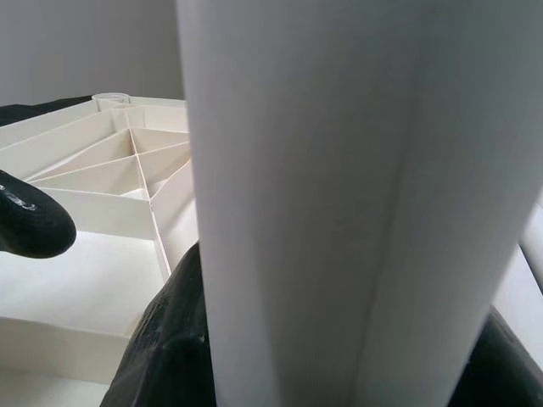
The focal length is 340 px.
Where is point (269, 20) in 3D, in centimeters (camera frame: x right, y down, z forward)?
(0.0, -2.1, 3.9)

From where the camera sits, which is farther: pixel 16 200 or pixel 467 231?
pixel 16 200

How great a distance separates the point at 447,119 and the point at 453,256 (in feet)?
0.07

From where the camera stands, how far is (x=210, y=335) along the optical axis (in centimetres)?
6.0

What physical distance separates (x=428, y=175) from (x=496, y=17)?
0.061 feet

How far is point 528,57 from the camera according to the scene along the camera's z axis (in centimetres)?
4.0

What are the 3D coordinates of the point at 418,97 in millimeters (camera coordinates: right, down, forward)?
(17, -12, 39)

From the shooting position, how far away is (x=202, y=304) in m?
0.06

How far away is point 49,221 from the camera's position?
97 mm

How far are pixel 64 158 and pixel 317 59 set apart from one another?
0.31m

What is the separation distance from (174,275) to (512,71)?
0.06 meters

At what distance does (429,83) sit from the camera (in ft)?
0.13

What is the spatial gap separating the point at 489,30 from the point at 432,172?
17 millimetres

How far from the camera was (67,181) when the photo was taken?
24.1 cm

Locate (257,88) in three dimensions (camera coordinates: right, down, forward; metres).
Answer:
(-0.002, -0.014, 0.043)

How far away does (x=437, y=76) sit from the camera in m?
0.04

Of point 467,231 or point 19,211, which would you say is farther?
point 19,211

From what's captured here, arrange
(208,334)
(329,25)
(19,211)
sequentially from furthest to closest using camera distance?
(19,211) > (208,334) > (329,25)

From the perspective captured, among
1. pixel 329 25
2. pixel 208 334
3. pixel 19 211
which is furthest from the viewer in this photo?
pixel 19 211

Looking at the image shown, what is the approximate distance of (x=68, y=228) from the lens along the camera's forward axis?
10.1cm

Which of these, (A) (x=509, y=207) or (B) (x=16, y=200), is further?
(B) (x=16, y=200)

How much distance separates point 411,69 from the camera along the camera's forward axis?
38mm
